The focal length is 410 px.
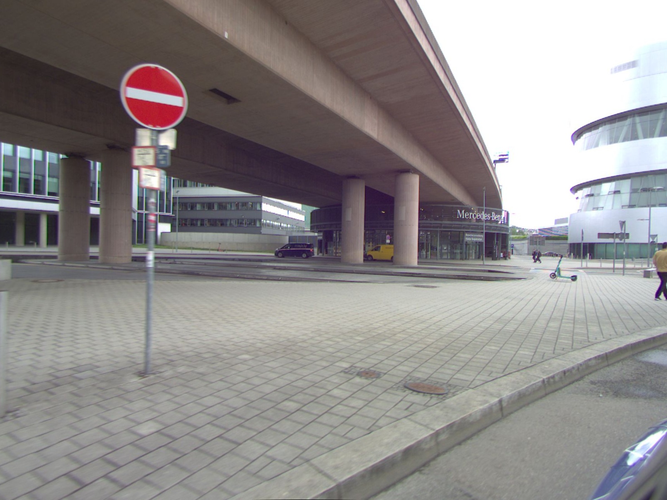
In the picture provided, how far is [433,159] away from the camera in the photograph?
39.2 m

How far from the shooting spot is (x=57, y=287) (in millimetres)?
9105

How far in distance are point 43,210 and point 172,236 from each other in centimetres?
1950

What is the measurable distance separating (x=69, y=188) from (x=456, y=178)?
40.9 m

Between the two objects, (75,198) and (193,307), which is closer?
(193,307)

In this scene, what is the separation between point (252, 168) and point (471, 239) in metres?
43.1

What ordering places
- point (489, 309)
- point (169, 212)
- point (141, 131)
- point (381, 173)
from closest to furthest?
point (141, 131), point (489, 309), point (381, 173), point (169, 212)

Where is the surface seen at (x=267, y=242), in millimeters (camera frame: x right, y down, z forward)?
(-11169, -1255, 69369)

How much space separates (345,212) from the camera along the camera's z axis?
3643 cm

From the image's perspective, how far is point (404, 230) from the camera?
34.1m

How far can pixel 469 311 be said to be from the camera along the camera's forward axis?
8.43 meters

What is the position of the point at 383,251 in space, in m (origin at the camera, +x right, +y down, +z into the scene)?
(5.78, 0.12, 49.13)

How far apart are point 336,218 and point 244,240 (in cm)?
1618

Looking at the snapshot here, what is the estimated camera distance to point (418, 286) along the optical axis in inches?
509

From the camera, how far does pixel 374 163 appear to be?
108 ft

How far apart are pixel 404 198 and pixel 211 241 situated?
40121 mm

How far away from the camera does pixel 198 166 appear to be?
34486 mm

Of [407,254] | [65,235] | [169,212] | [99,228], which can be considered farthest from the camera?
[169,212]

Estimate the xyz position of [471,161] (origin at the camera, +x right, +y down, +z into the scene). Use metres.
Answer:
(14.39, -9.00, 44.29)

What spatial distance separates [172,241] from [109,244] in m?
42.7

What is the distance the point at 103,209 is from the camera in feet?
85.1

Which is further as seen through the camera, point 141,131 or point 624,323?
point 624,323
